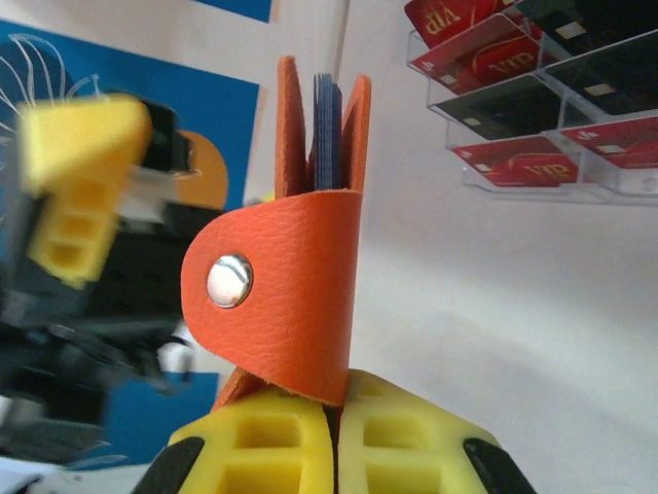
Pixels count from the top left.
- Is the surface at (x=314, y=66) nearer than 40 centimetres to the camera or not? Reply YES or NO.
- NO
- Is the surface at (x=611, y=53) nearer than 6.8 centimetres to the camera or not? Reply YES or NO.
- NO
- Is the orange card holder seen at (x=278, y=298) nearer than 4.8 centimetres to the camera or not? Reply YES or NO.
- NO
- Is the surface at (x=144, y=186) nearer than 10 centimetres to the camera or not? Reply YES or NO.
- NO
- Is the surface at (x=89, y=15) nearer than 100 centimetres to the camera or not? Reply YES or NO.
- YES
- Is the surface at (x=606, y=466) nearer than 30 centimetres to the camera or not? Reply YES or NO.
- YES
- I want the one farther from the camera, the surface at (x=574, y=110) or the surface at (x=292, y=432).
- the surface at (x=574, y=110)
